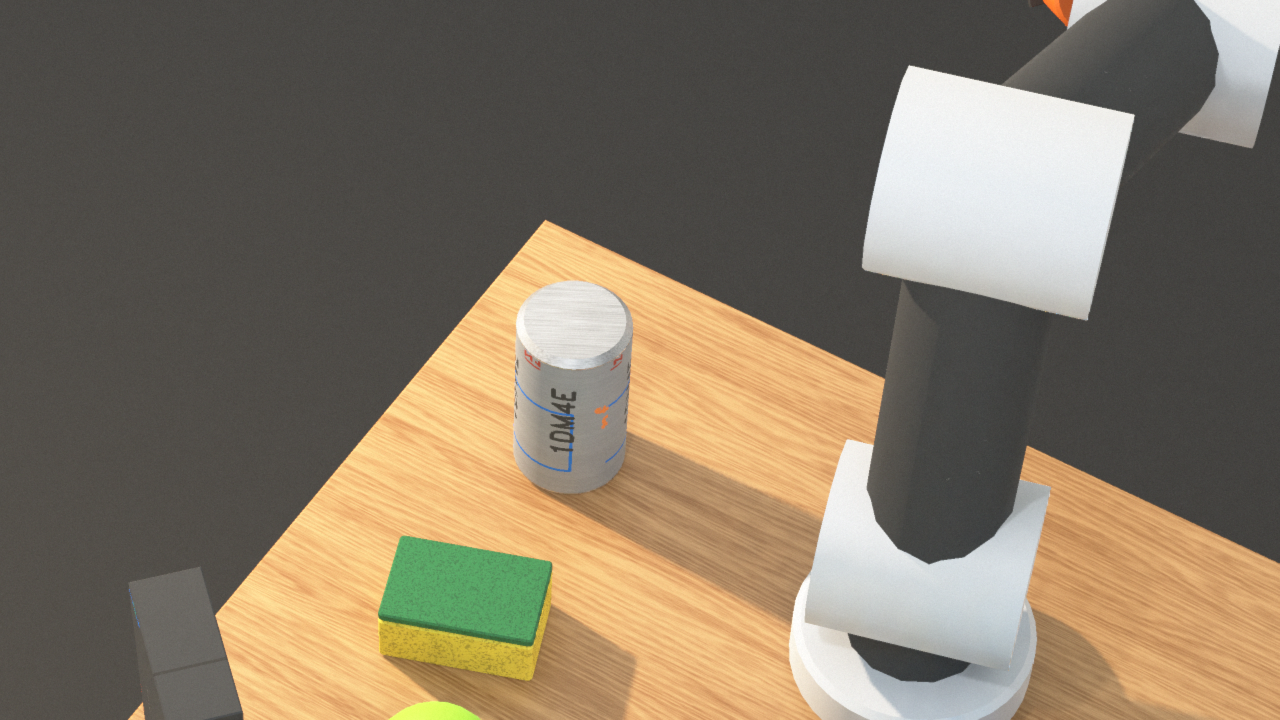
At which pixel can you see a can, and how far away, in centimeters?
(572, 386), 191.1 centimeters

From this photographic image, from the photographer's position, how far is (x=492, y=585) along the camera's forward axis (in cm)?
189.8

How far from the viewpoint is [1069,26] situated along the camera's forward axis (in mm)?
1847

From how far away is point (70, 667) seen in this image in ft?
9.29

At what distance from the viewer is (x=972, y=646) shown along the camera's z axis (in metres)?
1.81

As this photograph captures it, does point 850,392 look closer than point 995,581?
No

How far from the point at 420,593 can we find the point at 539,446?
0.12 metres

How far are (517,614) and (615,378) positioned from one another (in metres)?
0.15

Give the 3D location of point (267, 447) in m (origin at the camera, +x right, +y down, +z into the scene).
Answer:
(-0.327, 0.077, 2.989)

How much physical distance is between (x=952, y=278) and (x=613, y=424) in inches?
13.66

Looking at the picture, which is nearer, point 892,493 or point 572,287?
point 892,493

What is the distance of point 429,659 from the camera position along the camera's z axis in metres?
1.91

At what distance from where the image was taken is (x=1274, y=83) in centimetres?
333.4

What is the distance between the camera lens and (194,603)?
1.71 meters

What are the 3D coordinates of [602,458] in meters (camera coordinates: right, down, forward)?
(-0.022, 0.057, 1.971)

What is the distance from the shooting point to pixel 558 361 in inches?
74.80

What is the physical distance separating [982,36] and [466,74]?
51.2 cm
